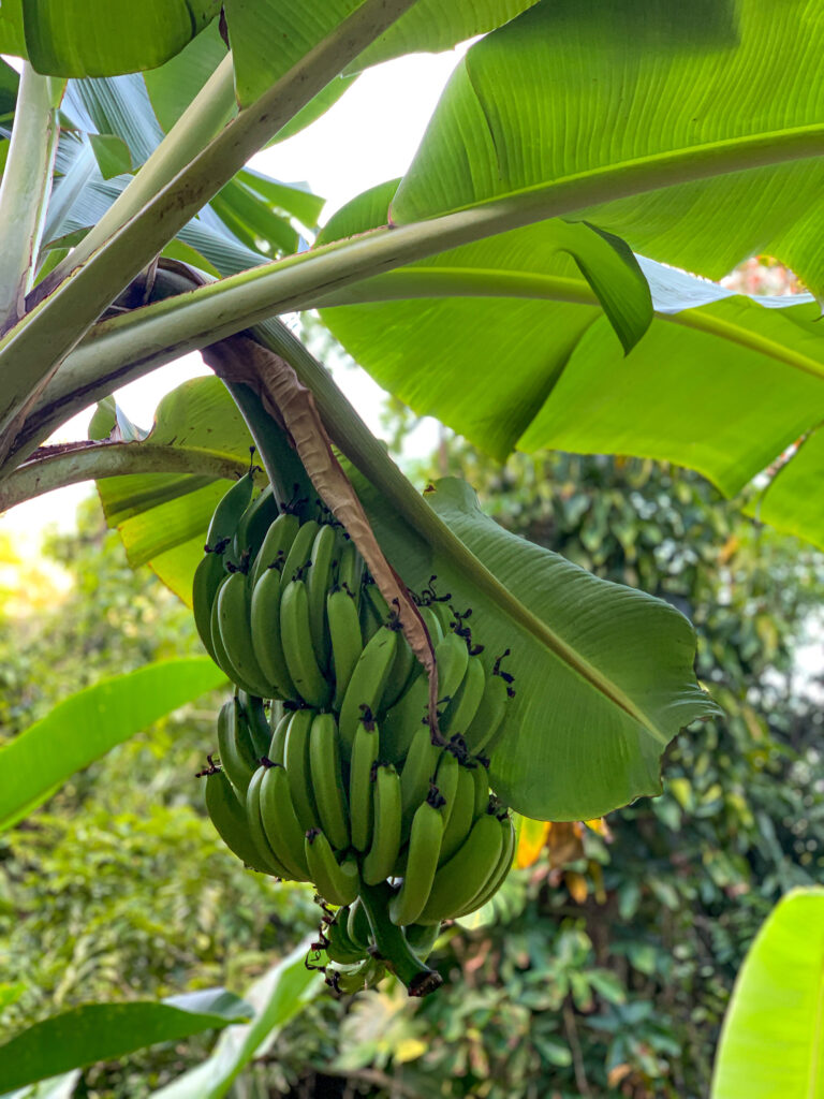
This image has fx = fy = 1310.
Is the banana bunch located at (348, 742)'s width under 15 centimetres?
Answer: No.
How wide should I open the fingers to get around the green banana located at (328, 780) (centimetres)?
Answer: I'd put it at 3.2 centimetres.
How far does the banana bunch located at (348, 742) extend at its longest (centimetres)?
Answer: 58.6 centimetres end to end.
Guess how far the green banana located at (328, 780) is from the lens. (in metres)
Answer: It's 1.370 metres away.
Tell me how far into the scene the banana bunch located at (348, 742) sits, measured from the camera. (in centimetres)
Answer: I'd estimate 141.5 centimetres.
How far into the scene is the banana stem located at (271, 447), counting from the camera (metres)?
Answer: The depth is 1.490 metres.
